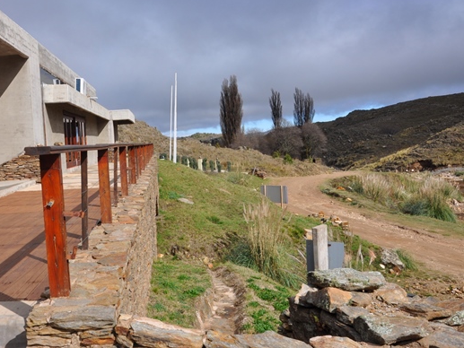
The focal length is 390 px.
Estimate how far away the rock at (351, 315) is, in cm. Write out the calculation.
Endpoints: (336, 310), (369, 312)
Physical size ≈ 31.7 cm
Size in the image = √((369 − 336)² + (312 − 310)²) = 33 px
Depth = focal length × physical size / size in the image = 390 × 31.7 / 33 = 374.6 cm
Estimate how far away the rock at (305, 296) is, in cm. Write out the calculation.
Endpoints: (293, 299), (315, 305)
Physical size ≈ 26.4 cm
Size in the image = √((315 − 293)² + (305 − 299)²) = 23 px
Depth = focal length × physical size / size in the image = 390 × 26.4 / 23 = 447.7 cm
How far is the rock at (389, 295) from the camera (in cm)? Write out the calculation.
Endpoints: (379, 287), (406, 302)
Physical size ≈ 32.5 cm
Size in the image = √((406 − 379)² + (302 − 287)²) = 31 px
Depth = focal length × physical size / size in the image = 390 × 32.5 / 31 = 408.9 cm
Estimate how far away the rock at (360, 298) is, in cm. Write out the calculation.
Endpoints: (350, 298), (372, 301)
Physical size ≈ 22.2 cm
Size in the image = √((372 − 350)² + (301 − 298)²) = 22 px
Depth = focal length × physical size / size in the image = 390 × 22.2 / 22 = 393.5 cm
